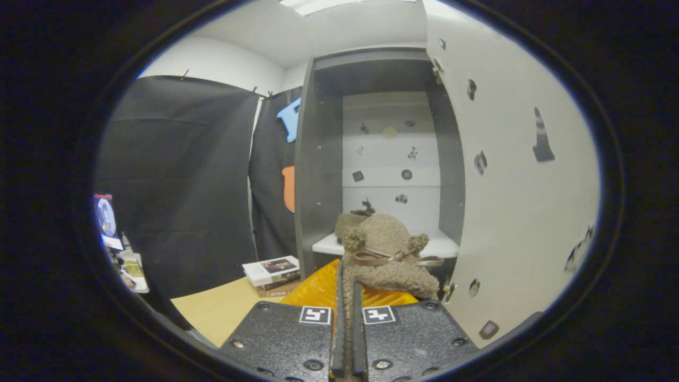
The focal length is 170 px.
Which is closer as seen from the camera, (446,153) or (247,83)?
(446,153)

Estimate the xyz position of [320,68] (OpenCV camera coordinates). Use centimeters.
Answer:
(-7.5, -45.1, 38.9)

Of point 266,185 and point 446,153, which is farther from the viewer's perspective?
point 266,185

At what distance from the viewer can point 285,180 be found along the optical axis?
0.969 metres

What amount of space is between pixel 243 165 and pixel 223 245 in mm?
622

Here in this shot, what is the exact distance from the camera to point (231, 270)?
82.7 centimetres

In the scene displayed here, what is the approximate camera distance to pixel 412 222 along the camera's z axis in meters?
0.565

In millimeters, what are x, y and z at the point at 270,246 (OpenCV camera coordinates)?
(-481, 399, 992)

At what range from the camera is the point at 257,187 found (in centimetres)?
101.3

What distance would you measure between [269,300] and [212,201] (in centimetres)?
73.4

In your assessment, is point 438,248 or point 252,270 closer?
point 438,248

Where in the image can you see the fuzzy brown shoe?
(390, 254)

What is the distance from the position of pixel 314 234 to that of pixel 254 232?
0.850 m

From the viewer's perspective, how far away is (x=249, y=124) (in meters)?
1.006

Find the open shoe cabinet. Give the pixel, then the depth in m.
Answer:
(318, 159), 0.446 m

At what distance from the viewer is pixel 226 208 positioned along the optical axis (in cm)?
88.2

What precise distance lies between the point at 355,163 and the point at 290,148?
0.542m

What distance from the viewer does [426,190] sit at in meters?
0.551

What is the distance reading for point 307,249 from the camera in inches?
14.79
